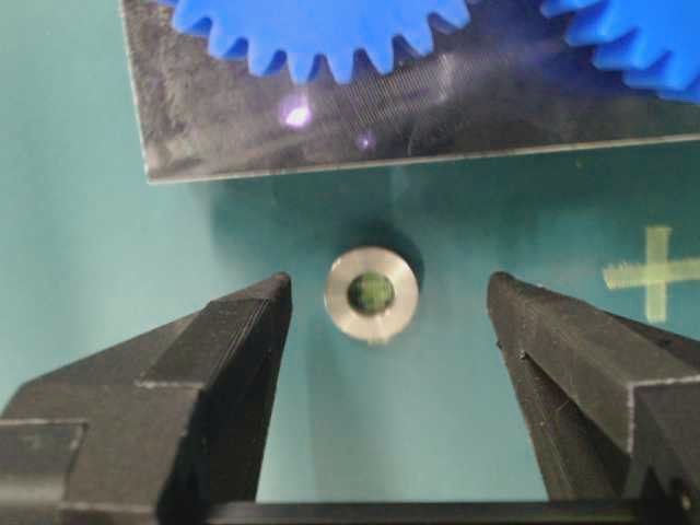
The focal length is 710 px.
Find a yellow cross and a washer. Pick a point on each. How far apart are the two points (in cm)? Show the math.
Yellow cross: pixel (655, 272), depth ≈ 18.0 cm
Washer: pixel (372, 293), depth ≈ 18.3 cm
Gap in the image plane ≈ 7.2 cm
Depth gap = 18.3 - 18.0 = 0.3 cm
Distance = √(gap in the image plane² + depth gap²) = √(7.2² + 0.3²) = 7.2 cm
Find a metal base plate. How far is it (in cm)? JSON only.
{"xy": [438, 109], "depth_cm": 14.8}
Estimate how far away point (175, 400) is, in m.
0.08
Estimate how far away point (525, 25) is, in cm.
14.1
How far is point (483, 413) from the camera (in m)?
0.19
